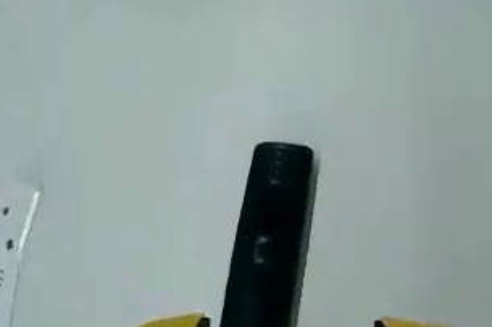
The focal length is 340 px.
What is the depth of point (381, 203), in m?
0.20
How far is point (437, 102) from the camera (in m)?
0.23
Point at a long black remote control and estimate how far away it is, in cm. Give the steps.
Position in the image: (275, 206)
Edge pixels: (231, 264), (298, 275)
Size in pixels = sqrt((298 - 231)^2 + (275 - 264)^2) = 68 px
Real size ≈ 3.8 cm
Distance = focal length * real size / size in pixels = 340 * 3.8 / 68 = 19.0 cm
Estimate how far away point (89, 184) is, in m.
0.23
